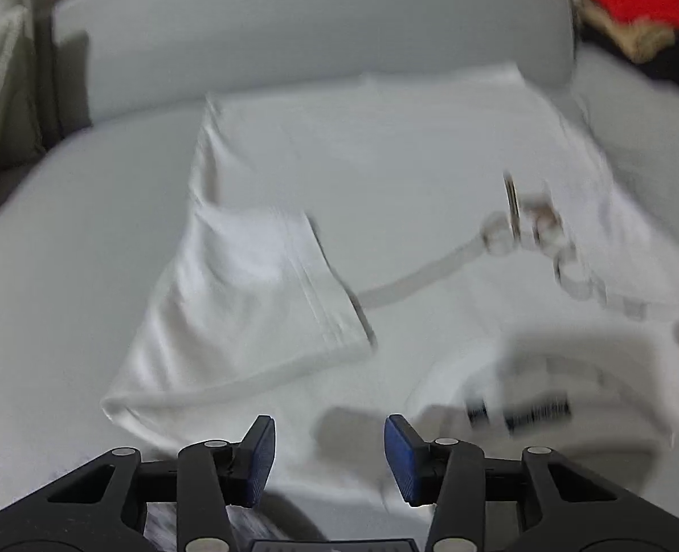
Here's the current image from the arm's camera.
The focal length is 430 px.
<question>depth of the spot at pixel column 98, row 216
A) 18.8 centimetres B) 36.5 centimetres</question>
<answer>B</answer>
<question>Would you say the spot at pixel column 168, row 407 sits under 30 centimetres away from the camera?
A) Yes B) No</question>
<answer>A</answer>
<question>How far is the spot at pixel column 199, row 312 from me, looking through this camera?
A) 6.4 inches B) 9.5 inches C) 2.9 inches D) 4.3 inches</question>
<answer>B</answer>
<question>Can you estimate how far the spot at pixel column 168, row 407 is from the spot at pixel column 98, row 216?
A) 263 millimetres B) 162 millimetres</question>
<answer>A</answer>
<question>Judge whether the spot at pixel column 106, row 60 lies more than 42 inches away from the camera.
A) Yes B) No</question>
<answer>B</answer>
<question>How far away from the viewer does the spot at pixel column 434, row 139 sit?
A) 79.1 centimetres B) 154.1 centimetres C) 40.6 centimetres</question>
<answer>C</answer>
